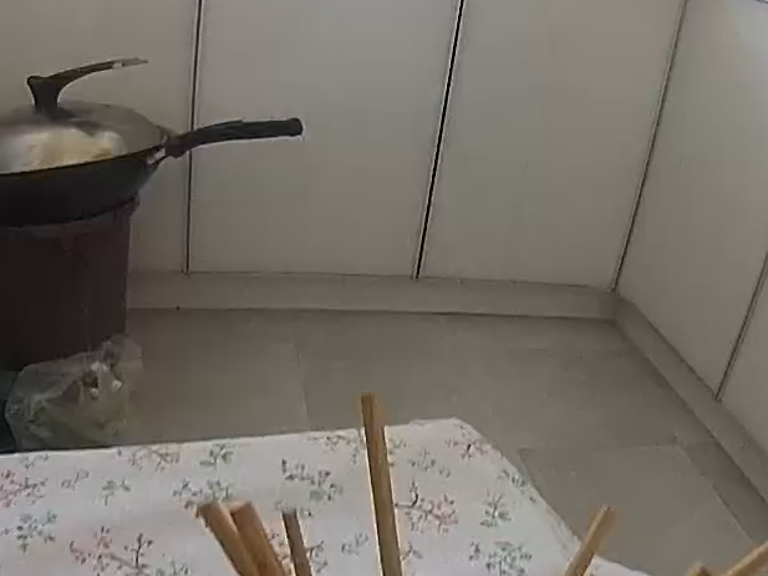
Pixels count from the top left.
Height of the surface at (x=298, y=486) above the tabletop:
0.0 inches.
